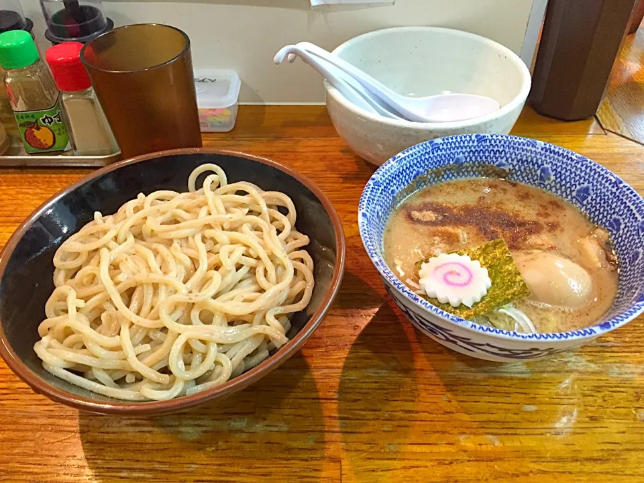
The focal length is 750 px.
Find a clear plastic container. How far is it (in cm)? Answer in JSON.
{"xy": [217, 99], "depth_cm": 60.9}
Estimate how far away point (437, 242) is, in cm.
47.4
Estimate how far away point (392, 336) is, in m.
0.464
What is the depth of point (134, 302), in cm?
43.6
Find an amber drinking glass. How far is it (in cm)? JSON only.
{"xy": [145, 86], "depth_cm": 50.3}
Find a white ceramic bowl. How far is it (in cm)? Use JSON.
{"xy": [427, 77], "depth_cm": 62.3}
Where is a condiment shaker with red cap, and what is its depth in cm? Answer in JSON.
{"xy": [80, 102], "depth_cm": 54.8}
